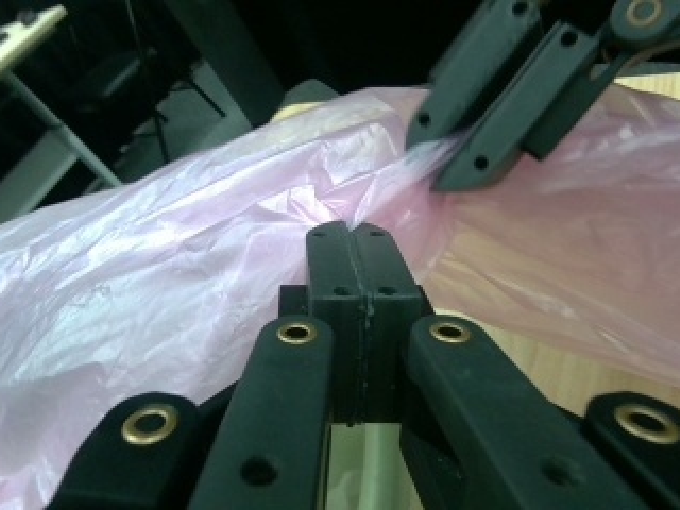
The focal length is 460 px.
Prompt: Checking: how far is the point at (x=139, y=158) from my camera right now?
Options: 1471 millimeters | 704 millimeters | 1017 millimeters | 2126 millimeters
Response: 2126 millimeters

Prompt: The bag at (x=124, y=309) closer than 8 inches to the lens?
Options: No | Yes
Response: Yes

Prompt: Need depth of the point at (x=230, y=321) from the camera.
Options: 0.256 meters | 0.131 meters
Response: 0.131 meters

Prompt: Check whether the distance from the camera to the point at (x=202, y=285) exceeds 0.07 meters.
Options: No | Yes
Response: Yes

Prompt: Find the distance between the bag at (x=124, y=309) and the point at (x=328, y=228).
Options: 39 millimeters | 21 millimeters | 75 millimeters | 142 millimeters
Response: 75 millimeters

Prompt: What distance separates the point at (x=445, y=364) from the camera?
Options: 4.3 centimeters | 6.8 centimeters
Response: 6.8 centimeters

